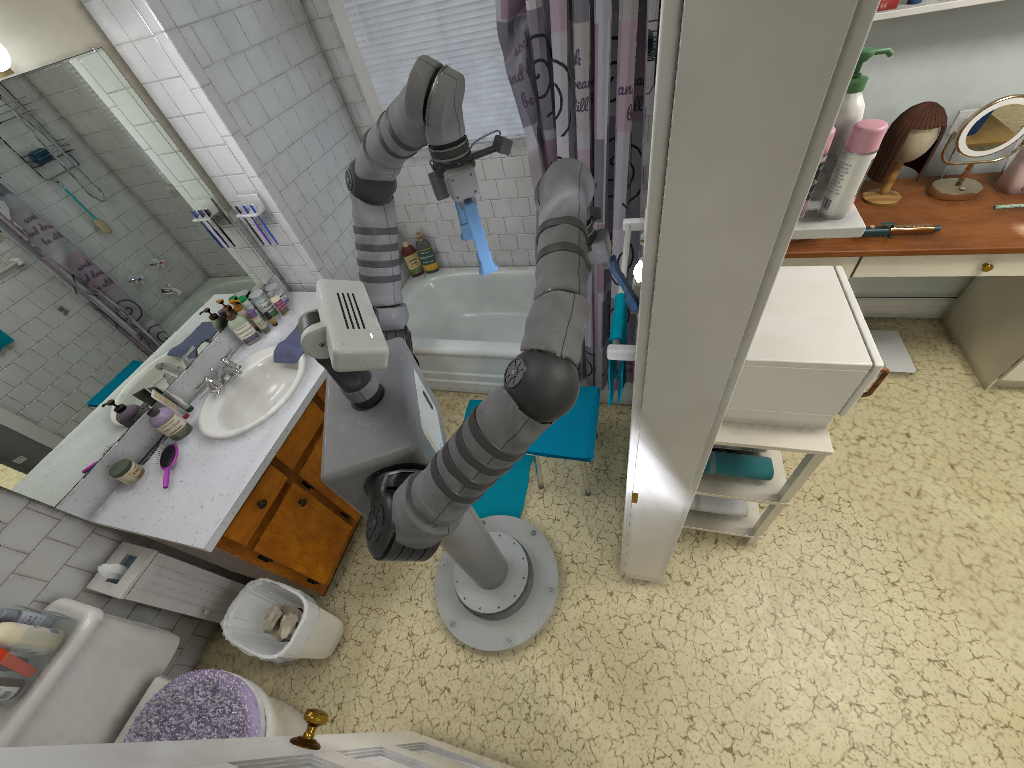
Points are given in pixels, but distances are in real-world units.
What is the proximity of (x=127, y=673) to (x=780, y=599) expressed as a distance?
2.315 m

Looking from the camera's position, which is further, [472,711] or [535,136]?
[472,711]

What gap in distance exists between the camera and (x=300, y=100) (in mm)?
1809

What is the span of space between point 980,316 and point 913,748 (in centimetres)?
191.7

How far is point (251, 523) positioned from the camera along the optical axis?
1.379m

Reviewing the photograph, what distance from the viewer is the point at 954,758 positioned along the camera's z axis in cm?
120.9

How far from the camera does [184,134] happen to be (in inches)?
61.48

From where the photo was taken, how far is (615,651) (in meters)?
1.526

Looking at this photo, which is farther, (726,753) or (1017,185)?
(1017,185)

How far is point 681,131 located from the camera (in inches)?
16.30

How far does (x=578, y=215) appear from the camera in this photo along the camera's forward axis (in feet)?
1.931

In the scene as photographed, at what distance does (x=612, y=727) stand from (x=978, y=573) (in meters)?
1.449

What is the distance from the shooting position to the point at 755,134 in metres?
0.402

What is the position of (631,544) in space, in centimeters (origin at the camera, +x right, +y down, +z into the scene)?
(40.6, 54.5, 137.1)

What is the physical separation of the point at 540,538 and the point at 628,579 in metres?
0.397

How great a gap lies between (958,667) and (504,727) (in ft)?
5.026

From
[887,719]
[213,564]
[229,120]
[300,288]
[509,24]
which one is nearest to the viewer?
[509,24]

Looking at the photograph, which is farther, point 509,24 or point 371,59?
point 371,59

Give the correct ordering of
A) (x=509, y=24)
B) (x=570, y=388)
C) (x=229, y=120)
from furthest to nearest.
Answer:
(x=229, y=120) > (x=509, y=24) > (x=570, y=388)

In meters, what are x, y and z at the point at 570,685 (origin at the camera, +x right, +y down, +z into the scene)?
(0.215, 1.110, 1.486)

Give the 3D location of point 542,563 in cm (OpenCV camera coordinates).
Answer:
(13.1, 77.0, 173.1)

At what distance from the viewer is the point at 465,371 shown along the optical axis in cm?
235.1

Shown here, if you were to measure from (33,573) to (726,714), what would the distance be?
2.281m
